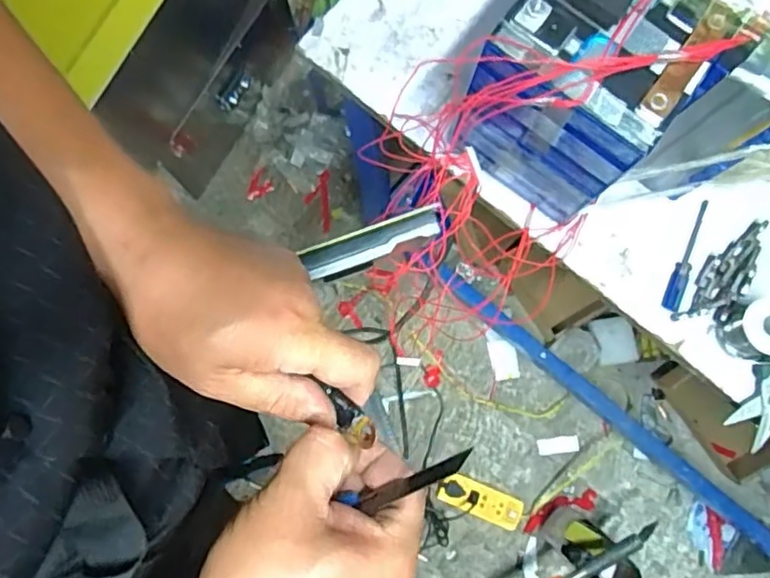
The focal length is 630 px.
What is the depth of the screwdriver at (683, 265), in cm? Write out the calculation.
Edges: (706, 200), (668, 310)
Actual span across the line of sight ≈ 12.1 cm
Span in the image = √((706 − 668)² + (310 − 200)²) = 116 px
Distance = focal length × actual span ÷ span in the image = 630 × 12.1 ÷ 116 = 65.7 cm
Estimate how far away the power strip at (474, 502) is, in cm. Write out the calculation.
Edges: (438, 484), (520, 520)
Actual span across the line of sight ≈ 18.5 cm
Span in the image = √((520 − 438)² + (520 − 484)²) = 90 px
Distance = focal length × actual span ÷ span in the image = 630 × 18.5 ÷ 90 = 129.5 cm
